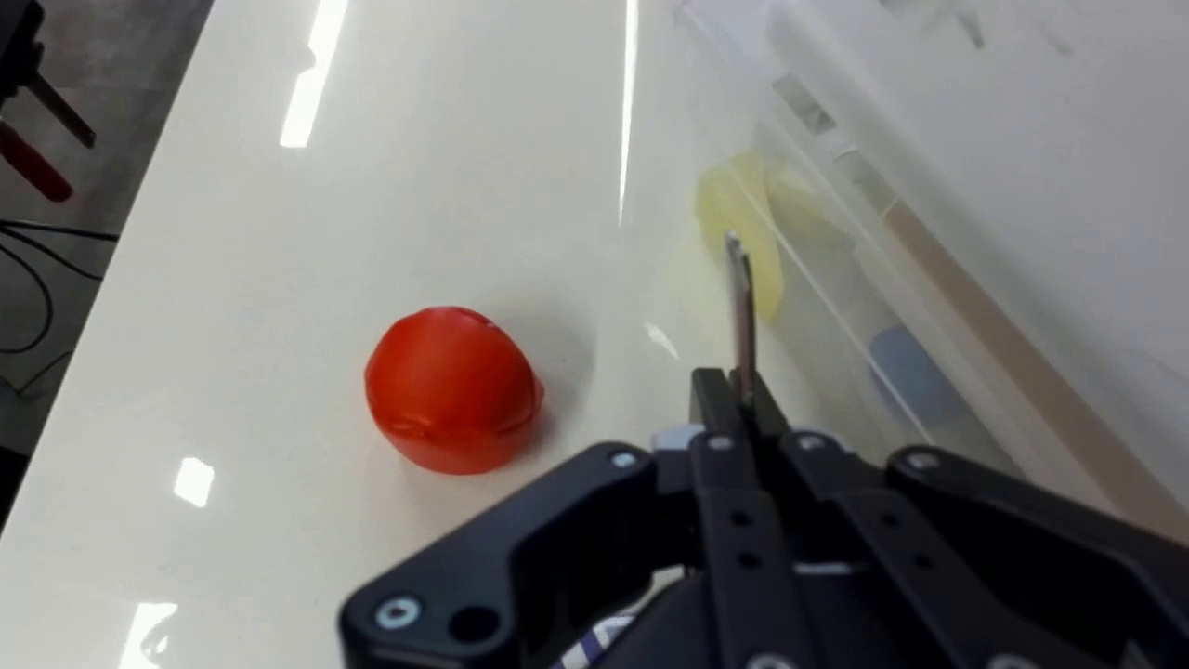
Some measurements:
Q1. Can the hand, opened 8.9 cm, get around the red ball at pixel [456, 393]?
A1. Yep

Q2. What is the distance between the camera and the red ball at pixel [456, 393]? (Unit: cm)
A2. Its depth is about 21.4 cm.

